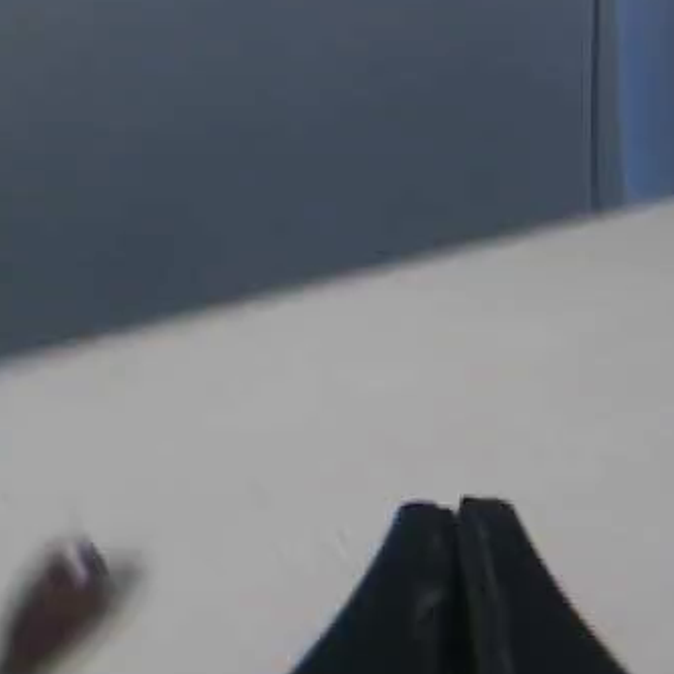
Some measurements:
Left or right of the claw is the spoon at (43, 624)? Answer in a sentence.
Relative to the gripper, the spoon at (43, 624) is on the left.
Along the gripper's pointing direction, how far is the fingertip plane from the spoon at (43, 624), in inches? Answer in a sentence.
In the gripper's forward direction, the gap from the tips to the spoon at (43, 624) measures 10.7 in.
